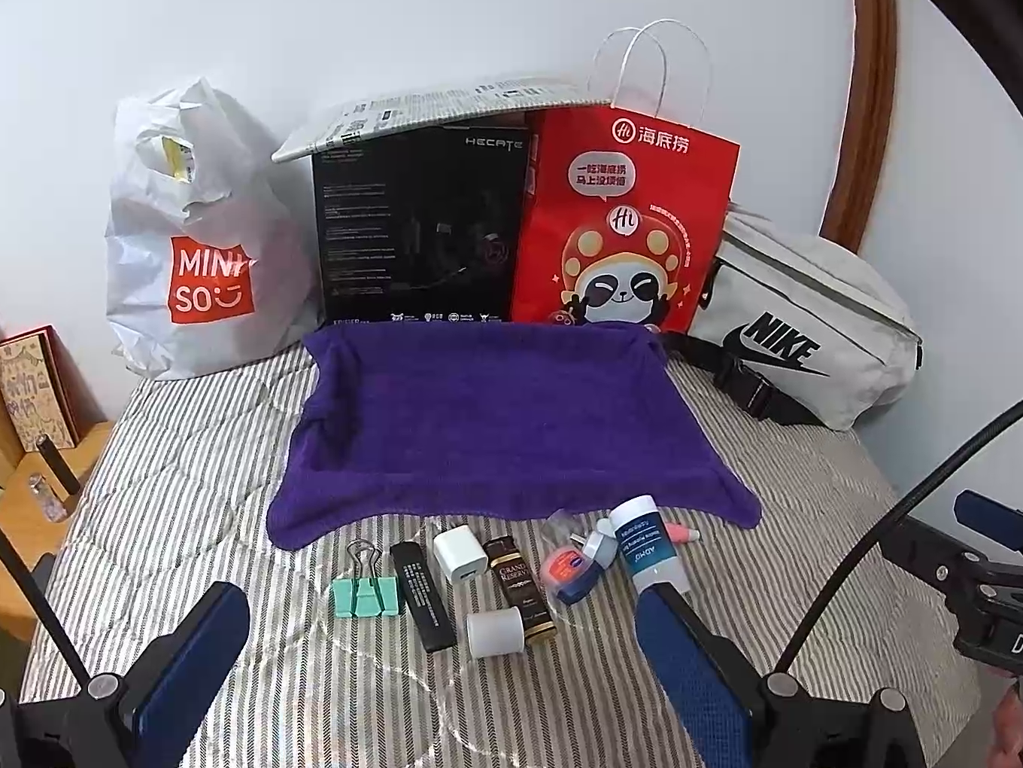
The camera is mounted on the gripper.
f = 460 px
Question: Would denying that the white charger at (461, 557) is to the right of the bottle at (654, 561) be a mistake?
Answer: no

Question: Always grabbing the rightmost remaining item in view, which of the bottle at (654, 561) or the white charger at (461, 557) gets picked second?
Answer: the white charger

